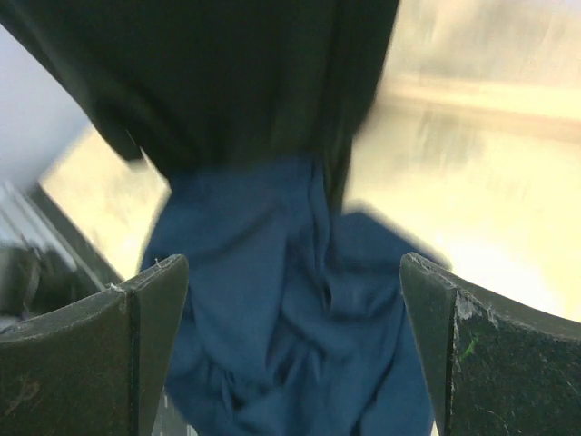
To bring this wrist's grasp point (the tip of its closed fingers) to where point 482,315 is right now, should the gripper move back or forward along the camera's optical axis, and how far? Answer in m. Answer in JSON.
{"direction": "back", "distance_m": 0.065}

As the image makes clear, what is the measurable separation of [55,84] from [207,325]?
541 mm

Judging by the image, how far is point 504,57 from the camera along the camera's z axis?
494 millimetres

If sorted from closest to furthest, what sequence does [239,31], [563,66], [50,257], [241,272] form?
[239,31] < [241,272] < [563,66] < [50,257]

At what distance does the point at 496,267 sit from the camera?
401mm

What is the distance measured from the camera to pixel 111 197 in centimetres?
59.5

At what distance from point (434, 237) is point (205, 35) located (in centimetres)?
33.3

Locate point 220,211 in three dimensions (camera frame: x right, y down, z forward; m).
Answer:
(-0.096, -0.015, 0.448)

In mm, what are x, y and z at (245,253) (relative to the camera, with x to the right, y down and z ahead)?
(-59, 36, 417)

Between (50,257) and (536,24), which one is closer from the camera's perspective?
(536,24)

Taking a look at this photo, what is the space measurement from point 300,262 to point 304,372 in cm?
12.0

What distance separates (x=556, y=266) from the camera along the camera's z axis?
38.5cm

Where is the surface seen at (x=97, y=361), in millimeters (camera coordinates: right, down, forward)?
(-46, 32, 82)

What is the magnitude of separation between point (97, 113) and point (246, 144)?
184 mm

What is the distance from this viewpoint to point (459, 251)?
41.7 cm

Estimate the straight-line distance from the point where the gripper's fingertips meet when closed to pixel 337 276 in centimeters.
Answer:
23.1

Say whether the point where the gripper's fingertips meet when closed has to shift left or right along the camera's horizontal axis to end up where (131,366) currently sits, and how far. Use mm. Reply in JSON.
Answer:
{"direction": "left", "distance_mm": 45}

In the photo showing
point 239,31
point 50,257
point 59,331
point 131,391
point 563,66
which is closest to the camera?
point 59,331

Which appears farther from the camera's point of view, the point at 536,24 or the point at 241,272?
the point at 536,24

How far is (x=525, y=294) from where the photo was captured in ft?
1.258

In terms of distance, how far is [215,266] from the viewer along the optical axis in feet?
1.373

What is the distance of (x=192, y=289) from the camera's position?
408 mm

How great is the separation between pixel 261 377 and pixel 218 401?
8.6cm

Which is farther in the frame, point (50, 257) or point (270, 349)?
point (50, 257)

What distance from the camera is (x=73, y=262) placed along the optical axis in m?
0.561

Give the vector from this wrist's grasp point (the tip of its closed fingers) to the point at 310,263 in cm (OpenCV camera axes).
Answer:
(1.8, 3.1, 26.1)

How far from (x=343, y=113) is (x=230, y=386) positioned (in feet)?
1.182
